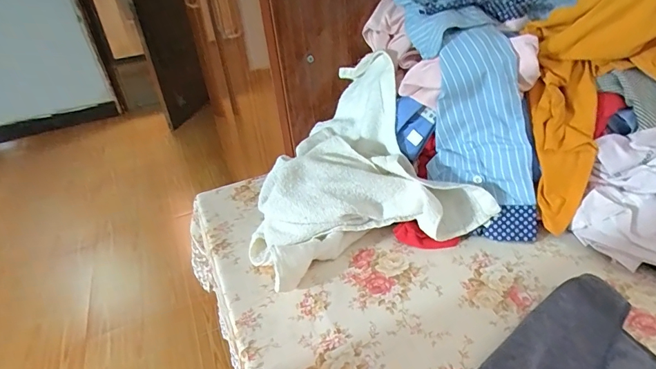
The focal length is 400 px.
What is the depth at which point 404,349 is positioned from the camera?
401 millimetres

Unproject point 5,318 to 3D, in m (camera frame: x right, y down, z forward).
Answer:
(-1.176, 0.488, 1.465)

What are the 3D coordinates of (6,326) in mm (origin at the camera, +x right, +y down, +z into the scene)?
(-1153, 509, 1439)

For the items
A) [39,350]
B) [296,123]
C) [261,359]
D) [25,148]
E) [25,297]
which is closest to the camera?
[261,359]

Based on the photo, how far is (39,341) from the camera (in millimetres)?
1388

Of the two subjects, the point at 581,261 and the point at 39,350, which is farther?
the point at 39,350

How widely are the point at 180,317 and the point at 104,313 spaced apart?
29.9 centimetres

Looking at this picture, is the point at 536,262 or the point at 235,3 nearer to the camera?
the point at 536,262

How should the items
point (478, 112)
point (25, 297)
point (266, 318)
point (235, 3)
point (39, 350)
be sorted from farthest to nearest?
1. point (25, 297)
2. point (39, 350)
3. point (235, 3)
4. point (478, 112)
5. point (266, 318)

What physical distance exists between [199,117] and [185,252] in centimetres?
105.9

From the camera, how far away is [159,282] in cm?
156.0

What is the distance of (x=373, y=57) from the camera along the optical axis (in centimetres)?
64.2

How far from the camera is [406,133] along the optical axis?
22.67 inches

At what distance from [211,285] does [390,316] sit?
49.9 centimetres

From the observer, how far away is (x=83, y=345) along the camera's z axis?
4.457 feet

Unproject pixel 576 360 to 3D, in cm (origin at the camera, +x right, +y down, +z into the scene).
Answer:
(22.4, 15.8, 36.0)

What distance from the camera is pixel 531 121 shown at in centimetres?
51.9

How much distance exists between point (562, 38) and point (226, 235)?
52.0 cm

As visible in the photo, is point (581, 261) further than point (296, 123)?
No

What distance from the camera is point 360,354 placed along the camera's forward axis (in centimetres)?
40.2

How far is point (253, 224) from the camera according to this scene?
591 mm

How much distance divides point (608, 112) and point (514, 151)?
5.02 inches

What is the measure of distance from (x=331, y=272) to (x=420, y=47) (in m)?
0.339
